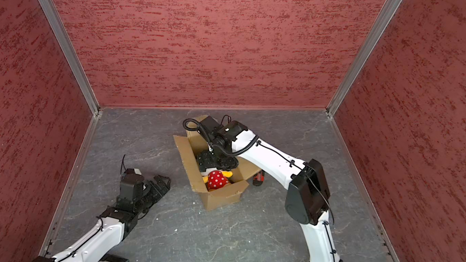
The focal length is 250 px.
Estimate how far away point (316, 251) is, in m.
0.621
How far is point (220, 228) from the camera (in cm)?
86.6
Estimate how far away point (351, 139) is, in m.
1.118
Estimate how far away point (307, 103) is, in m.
1.253
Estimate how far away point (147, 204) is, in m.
0.764
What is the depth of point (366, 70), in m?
1.023
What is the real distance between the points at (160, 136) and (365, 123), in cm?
87.9
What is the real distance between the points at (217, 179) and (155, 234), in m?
0.287
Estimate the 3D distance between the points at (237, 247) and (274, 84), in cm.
71.9
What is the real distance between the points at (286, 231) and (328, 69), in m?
0.716
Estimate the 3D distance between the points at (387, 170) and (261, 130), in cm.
49.6
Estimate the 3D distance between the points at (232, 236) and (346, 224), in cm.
40.8
